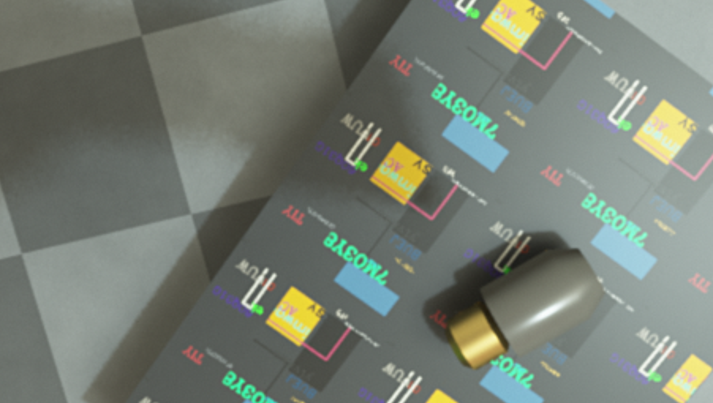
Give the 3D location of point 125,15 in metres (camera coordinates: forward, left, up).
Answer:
(0.234, 0.070, 0.056)

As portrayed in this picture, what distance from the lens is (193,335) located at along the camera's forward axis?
0.734 ft

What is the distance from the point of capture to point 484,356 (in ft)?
0.66

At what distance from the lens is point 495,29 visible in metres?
0.20

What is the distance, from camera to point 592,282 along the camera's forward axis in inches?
7.66

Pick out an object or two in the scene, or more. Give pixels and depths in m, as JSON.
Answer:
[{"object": "book", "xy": [408, 239], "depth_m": 0.214}, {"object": "plug", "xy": [527, 308], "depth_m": 0.195}]

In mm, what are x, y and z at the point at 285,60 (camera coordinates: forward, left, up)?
(233, 21, 42)

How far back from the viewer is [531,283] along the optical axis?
0.643ft

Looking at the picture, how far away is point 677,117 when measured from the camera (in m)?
0.20

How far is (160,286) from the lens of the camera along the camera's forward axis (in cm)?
24.9

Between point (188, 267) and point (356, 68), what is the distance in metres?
0.08

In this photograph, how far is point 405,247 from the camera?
8.46 inches
